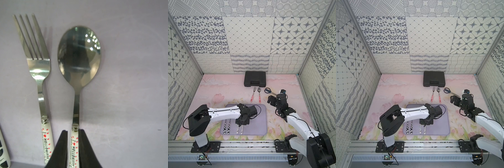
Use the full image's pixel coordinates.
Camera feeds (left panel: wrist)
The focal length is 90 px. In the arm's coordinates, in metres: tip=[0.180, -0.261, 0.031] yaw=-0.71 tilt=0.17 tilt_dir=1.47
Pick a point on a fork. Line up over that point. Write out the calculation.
Fork: pixel (38, 65)
Spot straight below the gripper: (74, 127)
Error right in the picture ≈ -0.036 m
Error up in the picture ≈ 0.064 m
Picture right, in the arm's axes = (cos(yaw), sin(yaw)) = (cos(-0.71), sin(-0.71)) = (0.758, -0.652)
Picture up, in the arm's axes = (-sin(yaw), cos(yaw)) = (0.652, 0.758)
Move = error right × picture right + error up × picture up = -0.036 × (0.758, -0.652) + 0.064 × (0.652, 0.758) = (0.014, 0.072) m
Goal = tip + move = (0.180, -0.261) + (0.014, 0.072) = (0.194, -0.189) m
Length of the move = √(0.014² + 0.072²) = 0.073 m
Lined up before the move (within 0.02 m)? 0.073 ≥ 0.02, so no
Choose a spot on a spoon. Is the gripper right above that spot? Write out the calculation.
Spoon: pixel (79, 55)
Spot straight below the gripper: (74, 127)
Error right in the picture ≈ 0.004 m
Error up in the picture ≈ 0.073 m
Picture right, in the arm's axes = (cos(yaw), sin(yaw)) = (cos(-0.71), sin(-0.71)) = (0.758, -0.652)
Picture up, in the arm's axes = (-sin(yaw), cos(yaw)) = (0.652, 0.758)
Move = error right × picture right + error up × picture up = 0.004 × (0.758, -0.652) + 0.073 × (0.652, 0.758) = (0.051, 0.053) m
Goal = tip + move = (0.180, -0.261) + (0.051, 0.053) = (0.231, -0.208) m
Length of the move = √(0.051² + 0.053²) = 0.074 m
Lined up (within 0.02 m)? 0.074 ≥ 0.02, so no
